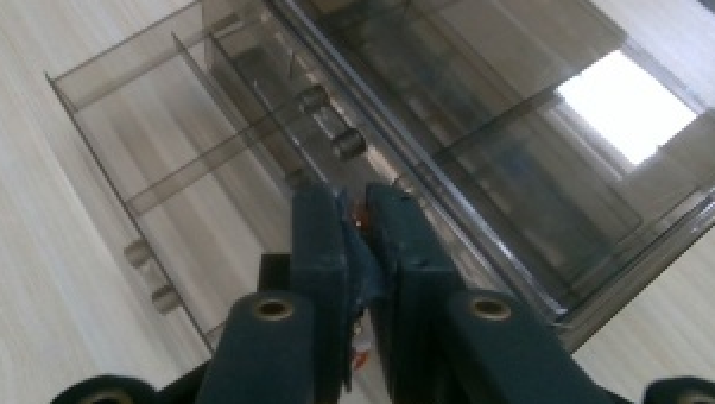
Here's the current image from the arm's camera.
Q: I want to know how far the drawer near (155,129) is from the camera. Answer in millimetres. Answer in a sentence.
A: The range from the camera to the drawer near (155,129) is 291 millimetres.
Q: Nearer to camera: the spot at pixel (519,295), or the spot at pixel (150,350)? Answer in a sentence.
A: Weighing the spot at pixel (519,295) against the spot at pixel (150,350) for camera distance, the nearer is the spot at pixel (519,295).
Q: Estimate the camera's range to the spot at pixel (405,276). Answer in millimetres. Answer in a sentence.
A: The spot at pixel (405,276) lies at roughly 79 millimetres from the camera.
